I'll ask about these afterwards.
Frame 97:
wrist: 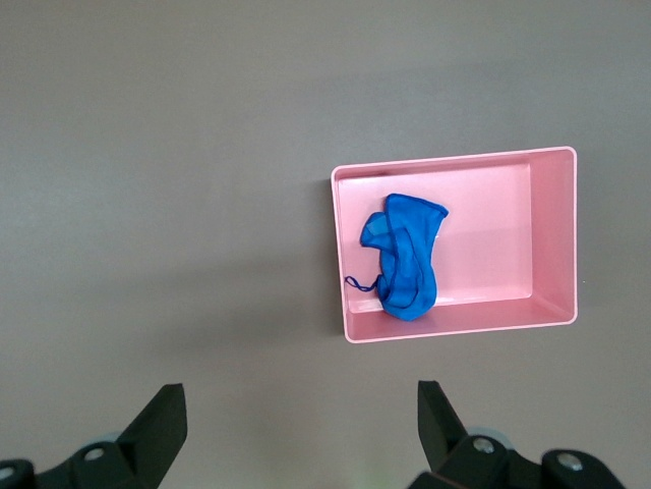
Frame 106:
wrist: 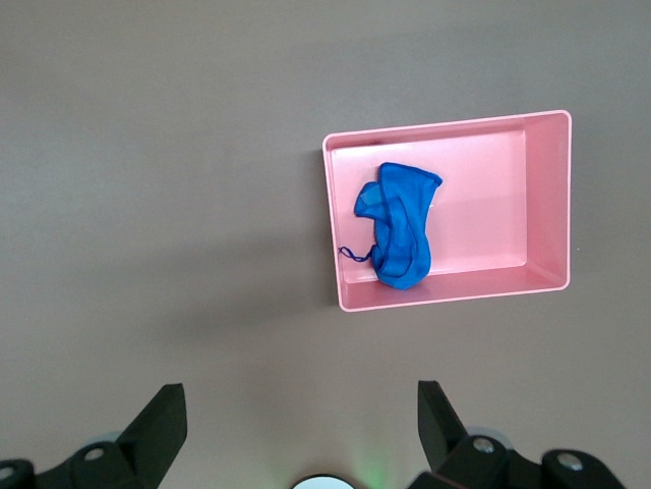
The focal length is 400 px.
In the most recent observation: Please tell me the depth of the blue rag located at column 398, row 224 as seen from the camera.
59.1 centimeters
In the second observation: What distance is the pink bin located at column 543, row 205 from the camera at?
57.2 centimeters
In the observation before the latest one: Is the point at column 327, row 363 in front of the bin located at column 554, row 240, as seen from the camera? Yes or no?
no
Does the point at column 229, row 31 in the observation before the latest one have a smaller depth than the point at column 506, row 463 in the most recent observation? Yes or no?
no
